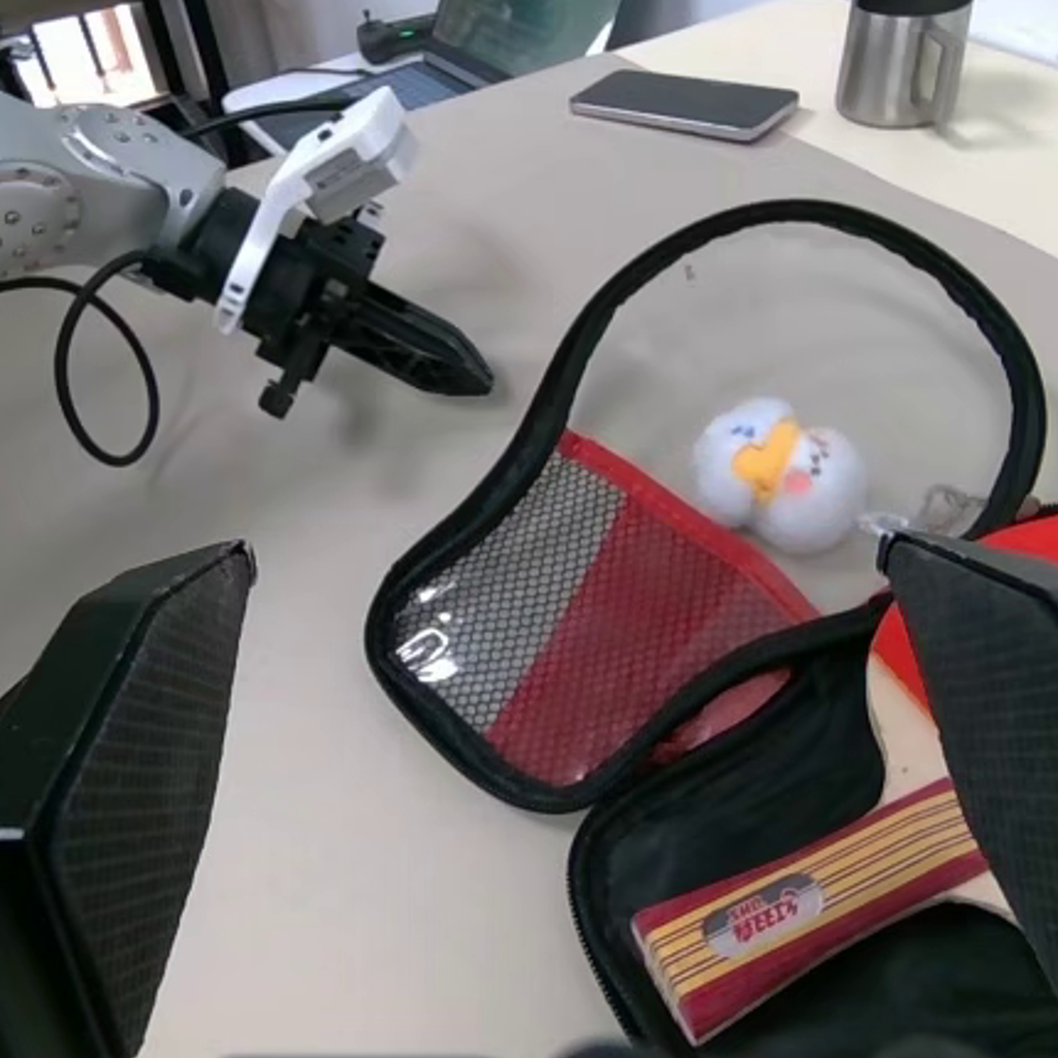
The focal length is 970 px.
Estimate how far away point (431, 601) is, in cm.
34.1
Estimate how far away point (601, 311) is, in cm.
37.7
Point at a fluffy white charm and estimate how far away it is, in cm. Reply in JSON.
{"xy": [778, 478], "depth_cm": 33.5}
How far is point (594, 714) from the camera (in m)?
0.30
